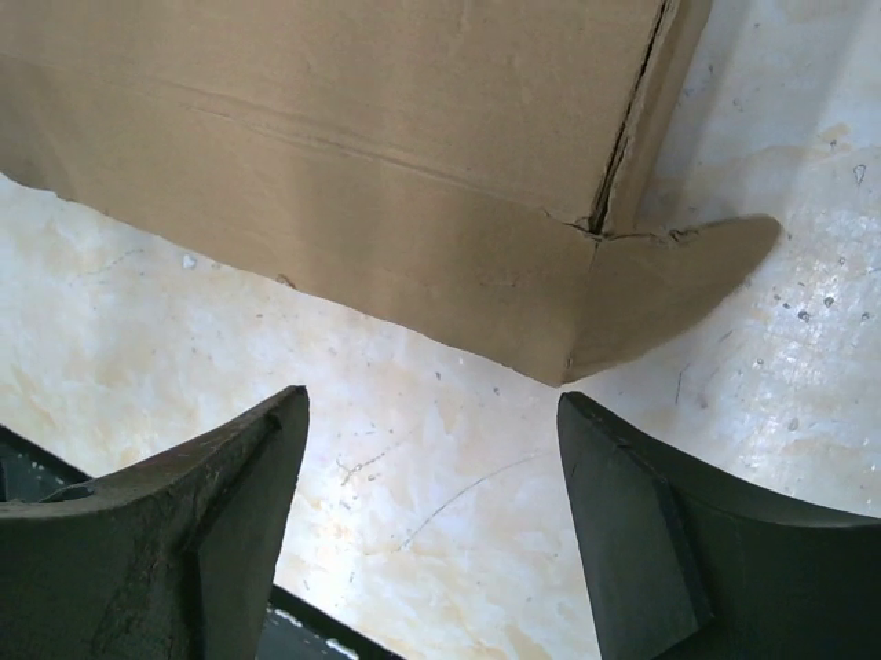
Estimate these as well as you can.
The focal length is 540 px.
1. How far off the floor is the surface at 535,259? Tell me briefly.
Measured up from the floor, the surface at 535,259 is at 2.9 inches.
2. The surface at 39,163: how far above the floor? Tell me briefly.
Measured up from the floor, the surface at 39,163 is at 2.0 inches.
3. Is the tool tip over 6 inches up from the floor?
No
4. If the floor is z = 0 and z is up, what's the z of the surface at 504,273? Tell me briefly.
Measured up from the floor, the surface at 504,273 is at 2.8 inches.
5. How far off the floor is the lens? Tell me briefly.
The lens's height over the floor is 7.5 inches.
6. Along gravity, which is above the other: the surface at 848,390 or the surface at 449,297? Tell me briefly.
The one that's higher is the surface at 449,297.
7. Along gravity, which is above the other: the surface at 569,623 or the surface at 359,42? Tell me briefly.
The one that's higher is the surface at 359,42.
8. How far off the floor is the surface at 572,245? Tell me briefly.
Measured up from the floor, the surface at 572,245 is at 2.9 inches.
